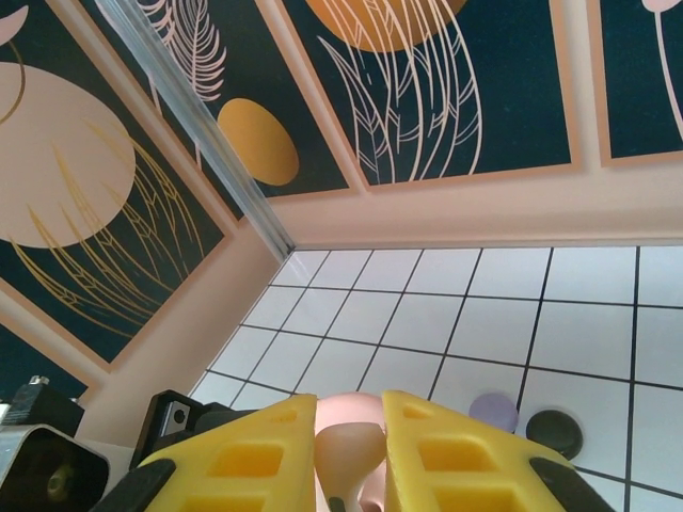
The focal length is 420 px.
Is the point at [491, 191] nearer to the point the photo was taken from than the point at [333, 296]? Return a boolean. True
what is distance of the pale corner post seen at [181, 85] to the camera About 0.733 metres
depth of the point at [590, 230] About 0.577 metres
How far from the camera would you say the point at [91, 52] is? About 0.642 metres
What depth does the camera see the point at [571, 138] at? About 0.508 metres
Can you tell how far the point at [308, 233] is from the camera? About 0.895 metres
